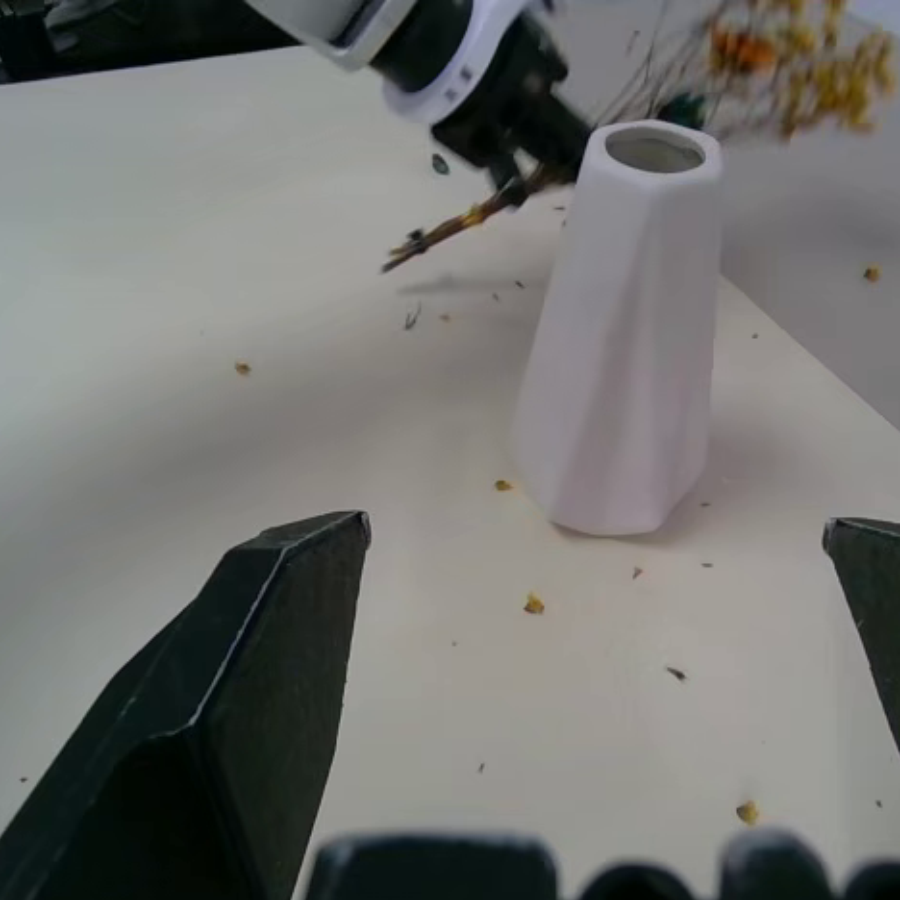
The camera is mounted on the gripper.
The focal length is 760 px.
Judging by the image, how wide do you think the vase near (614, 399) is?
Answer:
Approximately 60 mm
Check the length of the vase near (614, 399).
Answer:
Approximately 148 mm
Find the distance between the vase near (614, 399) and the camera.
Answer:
Approximately 259 mm
